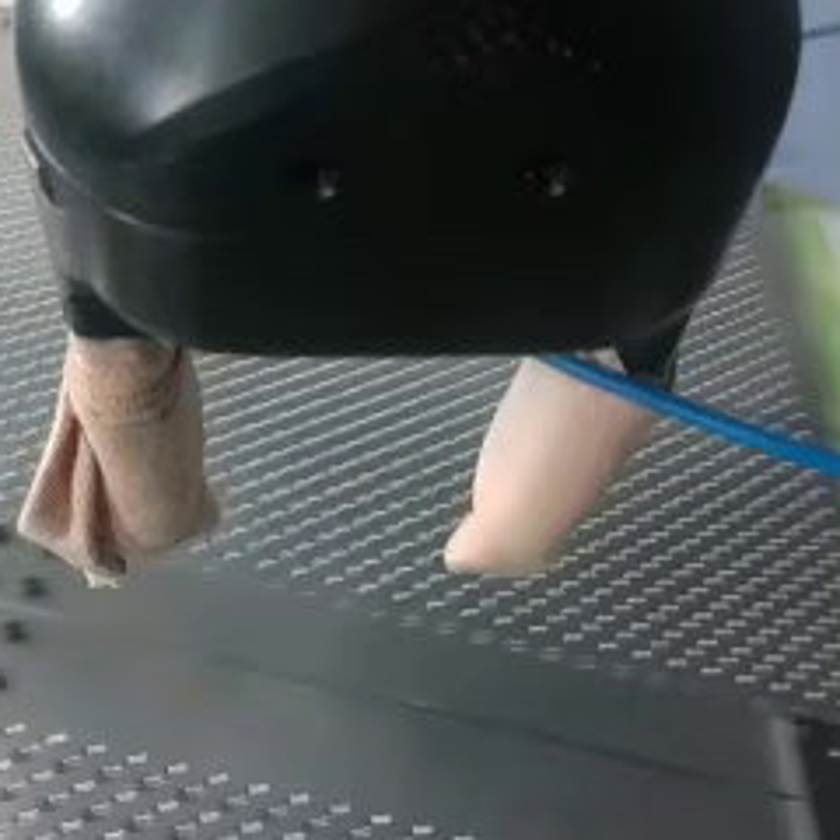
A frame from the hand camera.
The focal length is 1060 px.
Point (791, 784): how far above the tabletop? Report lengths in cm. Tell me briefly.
Its height is 0.0 cm.

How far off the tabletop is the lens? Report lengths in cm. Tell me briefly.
It's 47.1 cm up.

